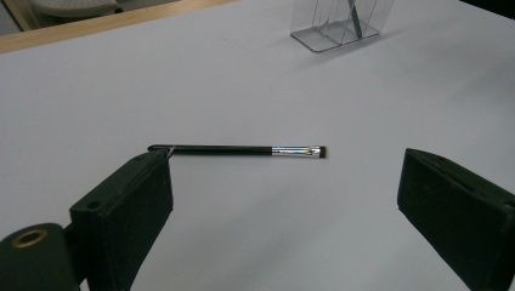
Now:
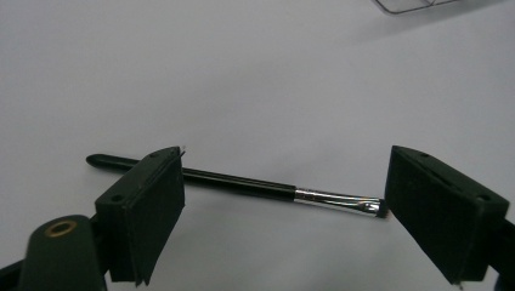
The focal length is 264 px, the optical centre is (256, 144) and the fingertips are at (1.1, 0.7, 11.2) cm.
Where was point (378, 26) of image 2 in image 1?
[310, 60]
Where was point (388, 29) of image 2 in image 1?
[315, 61]
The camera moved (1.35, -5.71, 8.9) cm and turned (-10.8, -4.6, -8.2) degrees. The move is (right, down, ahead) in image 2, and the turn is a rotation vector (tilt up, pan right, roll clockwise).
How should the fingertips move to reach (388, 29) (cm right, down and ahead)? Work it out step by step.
In image 1: (315, 61)
Lens distortion: small
With the camera's turn undone = (315, 61) rotated by (10.8, 4.6, 8.2) degrees = (360, 12)
Parallax in x = 360 - 388 = -28 px
Pixels from centre = 360 - 256 = 104 px
Depth = (focal length * move right - pixels from centre * move ahead) / parallax = (264 * 1.35 - 104 * 8.9) / (-28) = (356.4 - 925.6) / (-28) = -569.2 / (-28) = 20.3 cm
Right of the camera: about 10.2 cm
Down from the camera: about -9.0 cm
From the fingertips = (right, down, depth) - fingertips = (10.2, -9.0, 20.3) - (1.1, 0.7, 11.2) = (9.1, -9.7, 9.1) cm
Would closing now pinch that exact spot? no
